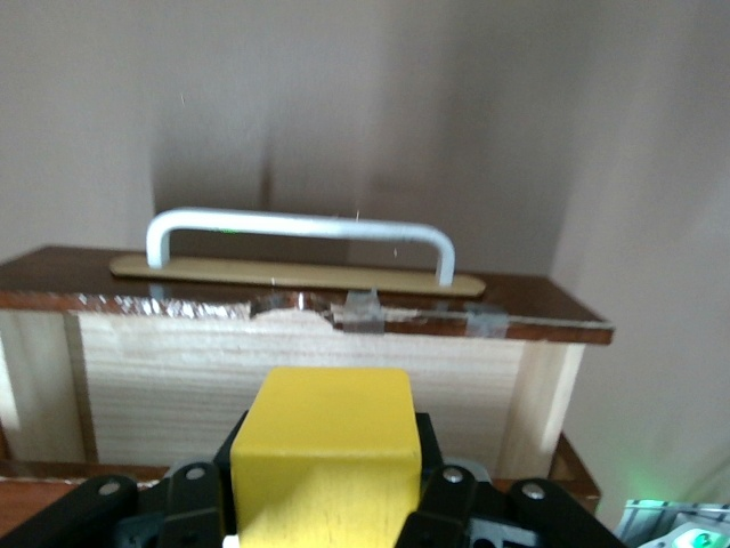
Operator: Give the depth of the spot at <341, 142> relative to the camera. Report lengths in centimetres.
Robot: 36.6
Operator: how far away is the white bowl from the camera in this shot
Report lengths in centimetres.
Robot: No white bowl in view
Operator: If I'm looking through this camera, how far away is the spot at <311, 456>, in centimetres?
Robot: 11.3
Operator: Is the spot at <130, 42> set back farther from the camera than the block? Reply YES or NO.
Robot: YES
